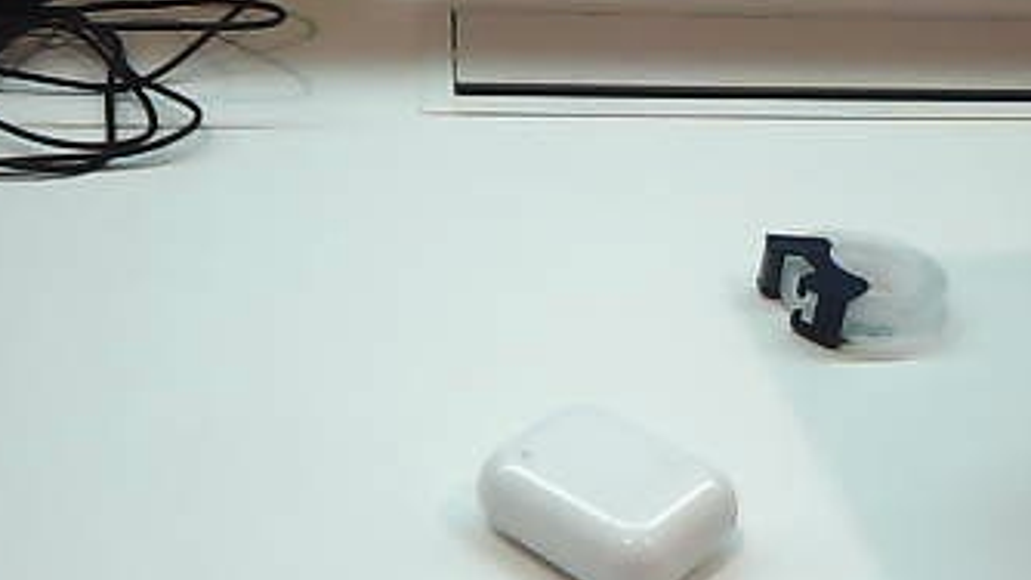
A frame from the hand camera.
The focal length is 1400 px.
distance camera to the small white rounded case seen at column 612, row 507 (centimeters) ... 30.9
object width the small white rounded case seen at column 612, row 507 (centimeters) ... 5.5
